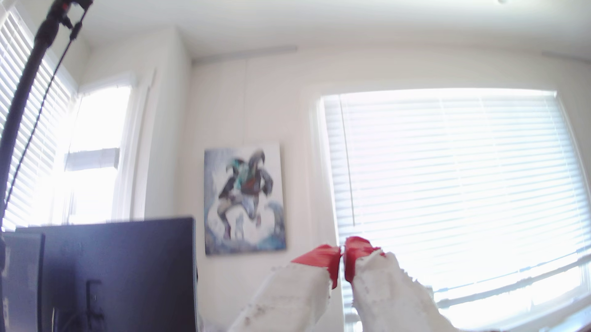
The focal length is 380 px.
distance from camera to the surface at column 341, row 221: 68 inches
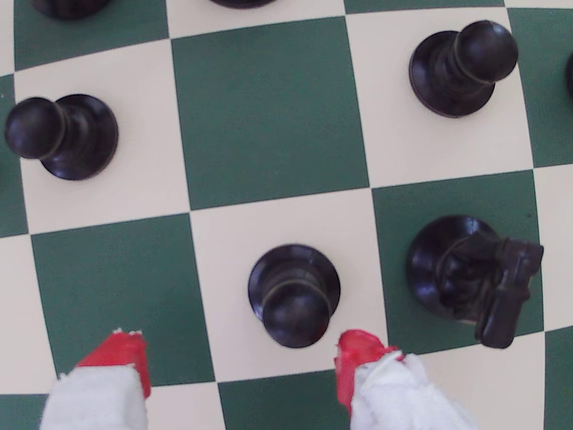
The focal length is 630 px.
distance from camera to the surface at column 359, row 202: 5 inches
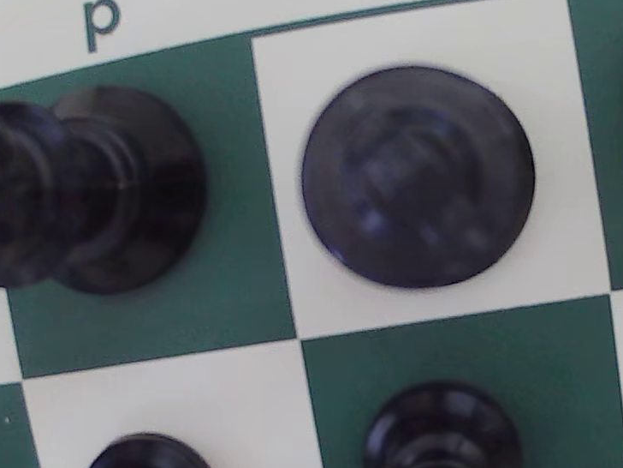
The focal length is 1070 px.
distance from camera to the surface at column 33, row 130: 3 inches
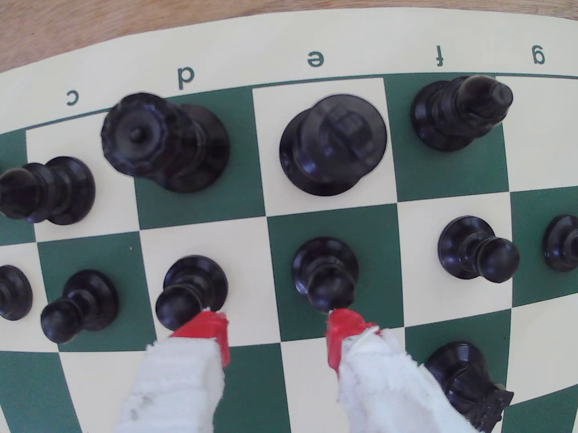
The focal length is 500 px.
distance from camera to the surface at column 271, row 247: 6 inches
